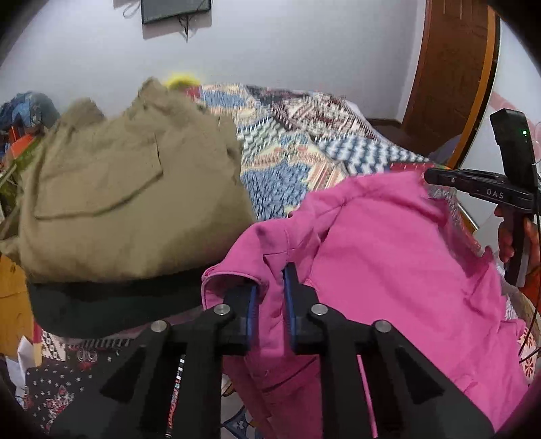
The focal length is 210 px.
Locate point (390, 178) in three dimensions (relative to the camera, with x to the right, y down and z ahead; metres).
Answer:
(0.146, -0.048, 0.222)

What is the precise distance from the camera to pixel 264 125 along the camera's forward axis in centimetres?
38.2

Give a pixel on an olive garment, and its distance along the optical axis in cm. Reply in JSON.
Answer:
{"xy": [128, 188], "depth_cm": 11.9}

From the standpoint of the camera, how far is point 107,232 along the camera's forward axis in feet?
0.327

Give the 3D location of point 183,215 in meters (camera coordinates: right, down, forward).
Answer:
(-0.049, -0.001, 0.110)

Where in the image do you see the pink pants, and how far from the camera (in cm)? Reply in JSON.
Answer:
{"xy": [388, 256], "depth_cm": 16.7}

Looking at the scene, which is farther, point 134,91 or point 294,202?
point 134,91

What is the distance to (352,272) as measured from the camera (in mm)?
158

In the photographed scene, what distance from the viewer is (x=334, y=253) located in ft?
0.546

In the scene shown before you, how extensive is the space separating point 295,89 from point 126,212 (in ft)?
5.111

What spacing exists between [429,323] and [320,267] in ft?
0.388

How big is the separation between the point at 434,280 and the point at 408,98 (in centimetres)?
229.6

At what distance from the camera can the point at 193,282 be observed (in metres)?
0.129

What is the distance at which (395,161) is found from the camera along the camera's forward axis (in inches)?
11.26

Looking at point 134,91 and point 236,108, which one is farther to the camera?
point 134,91

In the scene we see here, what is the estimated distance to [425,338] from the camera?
4.50 inches

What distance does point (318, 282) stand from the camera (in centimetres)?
15.2

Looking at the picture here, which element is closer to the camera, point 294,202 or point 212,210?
point 212,210

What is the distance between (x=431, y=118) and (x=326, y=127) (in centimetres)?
188.8
